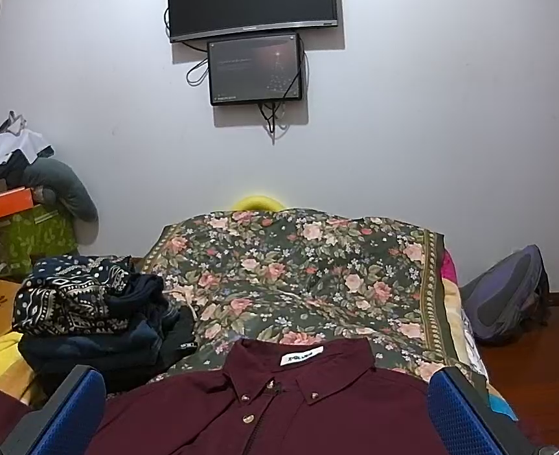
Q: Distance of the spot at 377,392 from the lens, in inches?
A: Close to 17.0 inches.
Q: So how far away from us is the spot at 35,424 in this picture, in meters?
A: 0.071 meters from the camera.
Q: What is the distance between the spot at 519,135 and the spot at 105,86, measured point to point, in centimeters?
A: Around 194.9 centimeters, point to point.
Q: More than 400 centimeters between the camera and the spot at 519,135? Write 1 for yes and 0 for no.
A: 0
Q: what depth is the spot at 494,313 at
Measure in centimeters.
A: I'd estimate 143.0 centimeters.
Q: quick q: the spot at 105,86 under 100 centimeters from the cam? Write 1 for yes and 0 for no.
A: 0
